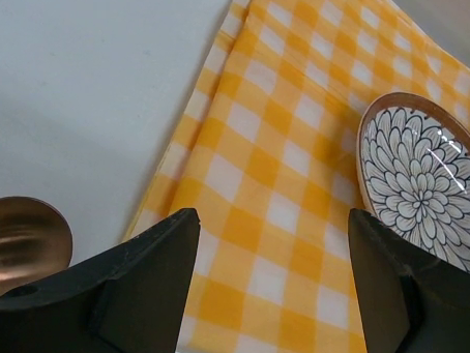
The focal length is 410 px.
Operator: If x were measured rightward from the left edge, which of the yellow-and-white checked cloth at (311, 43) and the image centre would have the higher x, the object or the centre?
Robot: the object
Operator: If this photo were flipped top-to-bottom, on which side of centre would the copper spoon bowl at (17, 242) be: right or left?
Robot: left
